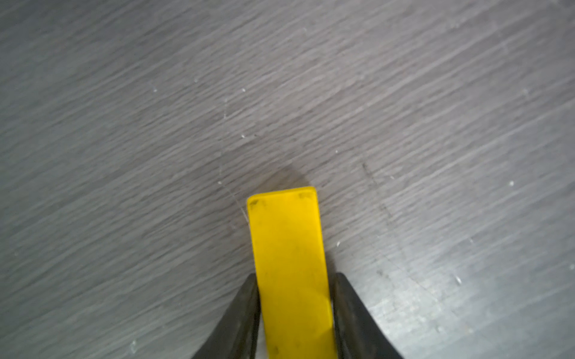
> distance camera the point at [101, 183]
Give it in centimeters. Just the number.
9.6
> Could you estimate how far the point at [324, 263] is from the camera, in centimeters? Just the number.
7.9
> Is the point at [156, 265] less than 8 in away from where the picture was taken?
yes
